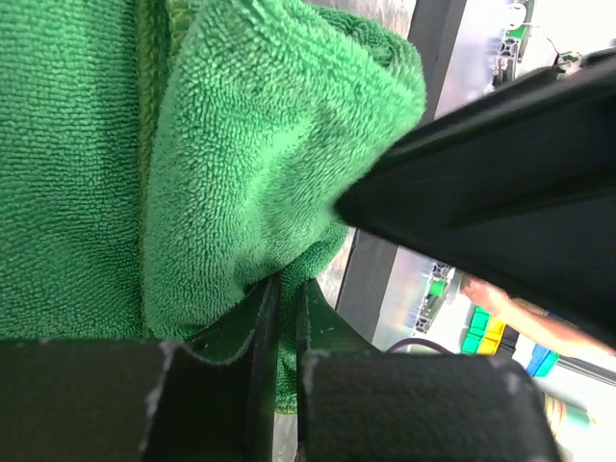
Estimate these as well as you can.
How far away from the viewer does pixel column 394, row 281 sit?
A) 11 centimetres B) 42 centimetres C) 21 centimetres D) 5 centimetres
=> B)
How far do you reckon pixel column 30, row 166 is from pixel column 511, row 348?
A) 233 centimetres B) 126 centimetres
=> A)
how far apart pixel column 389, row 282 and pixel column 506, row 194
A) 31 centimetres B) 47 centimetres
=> A)
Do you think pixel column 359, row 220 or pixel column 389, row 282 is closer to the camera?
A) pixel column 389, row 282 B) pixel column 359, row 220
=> B)
